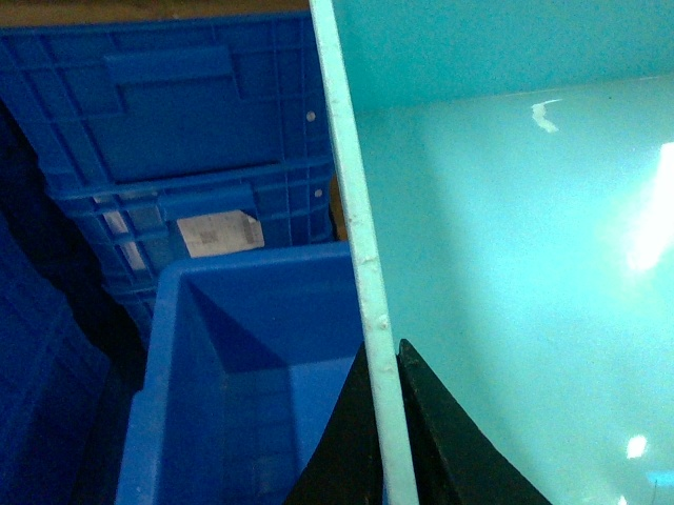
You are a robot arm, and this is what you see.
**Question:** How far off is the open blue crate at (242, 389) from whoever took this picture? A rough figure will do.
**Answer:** Roughly 42 centimeters

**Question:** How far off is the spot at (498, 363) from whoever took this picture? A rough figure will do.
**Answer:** Roughly 16 centimeters

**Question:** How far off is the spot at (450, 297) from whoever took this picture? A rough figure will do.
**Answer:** Roughly 16 centimeters

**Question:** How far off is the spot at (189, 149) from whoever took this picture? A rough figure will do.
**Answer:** Roughly 42 centimeters

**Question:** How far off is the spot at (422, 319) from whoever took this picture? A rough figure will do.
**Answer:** Roughly 16 centimeters

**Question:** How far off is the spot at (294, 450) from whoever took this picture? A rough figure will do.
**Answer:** Roughly 41 centimeters

